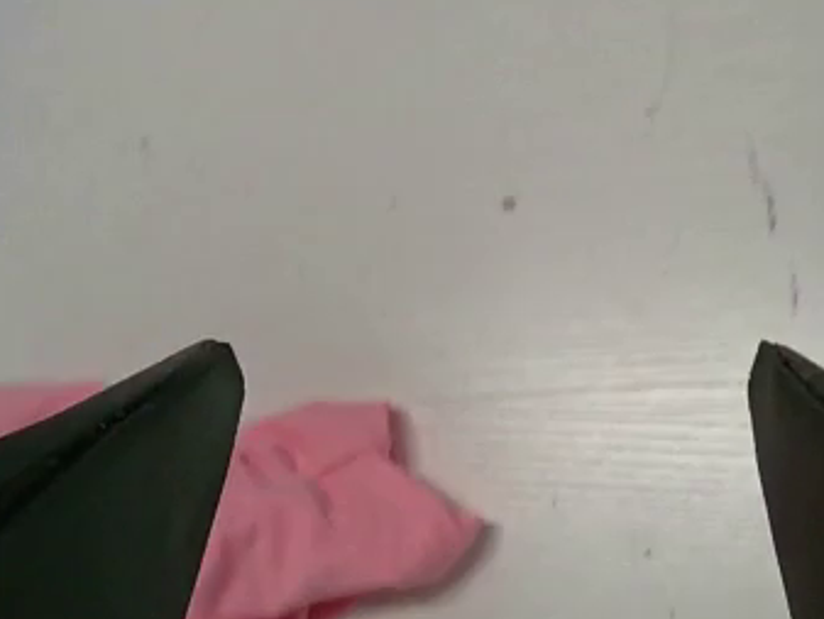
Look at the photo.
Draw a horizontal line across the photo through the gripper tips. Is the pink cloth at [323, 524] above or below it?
below
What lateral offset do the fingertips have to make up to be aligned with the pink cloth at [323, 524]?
left 7.4 centimetres
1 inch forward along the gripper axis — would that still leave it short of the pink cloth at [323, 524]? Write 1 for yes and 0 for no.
1
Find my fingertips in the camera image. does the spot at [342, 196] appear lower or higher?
higher
